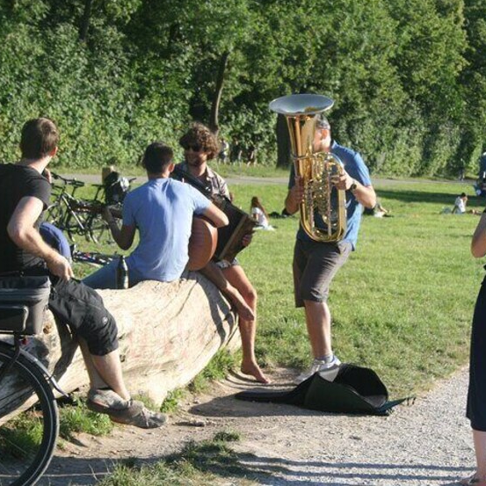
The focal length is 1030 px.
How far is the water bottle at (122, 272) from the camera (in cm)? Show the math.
Edge pixels: (122, 255), (122, 289)
Actual size ≈ 23.3 cm
Size in pixels = 289 - 255 = 34 px
Distance = focal length * actual size / size in pixels = 1030 * 23.3 / 34 = 705.9 cm
